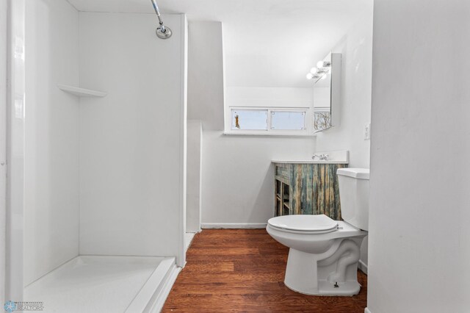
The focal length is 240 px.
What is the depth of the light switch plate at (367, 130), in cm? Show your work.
Endpoints: (367, 123), (367, 140)
Physical span ~ 12.2 cm
Span in the image = 140 - 123 = 17 px
Distance = focal length * physical span / span in the image = 240 * 12.2 / 17 = 172.2 cm
